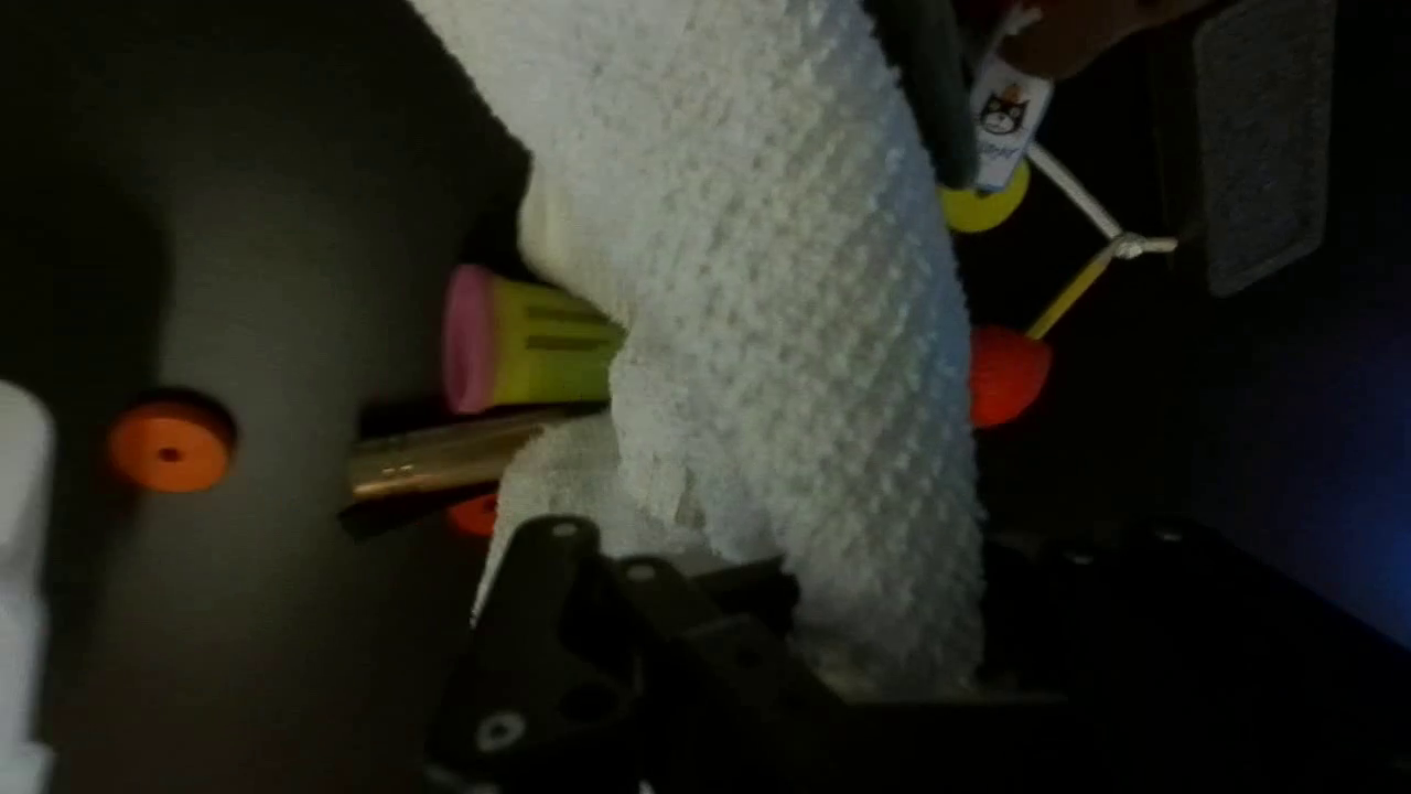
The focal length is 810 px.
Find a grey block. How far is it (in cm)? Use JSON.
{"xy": [1262, 145], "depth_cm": 31.0}
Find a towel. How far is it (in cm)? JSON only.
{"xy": [794, 332], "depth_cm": 12.7}
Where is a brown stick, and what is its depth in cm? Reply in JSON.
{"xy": [441, 458], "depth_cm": 31.3}
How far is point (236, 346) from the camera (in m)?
0.28
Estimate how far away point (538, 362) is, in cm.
27.8
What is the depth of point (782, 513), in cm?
13.0
